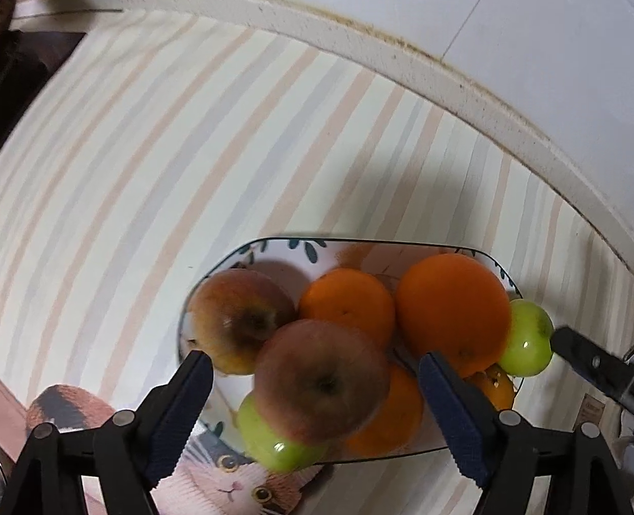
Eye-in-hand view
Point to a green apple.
<279, 448>
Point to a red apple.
<321, 387>
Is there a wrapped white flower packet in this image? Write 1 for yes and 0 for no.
0
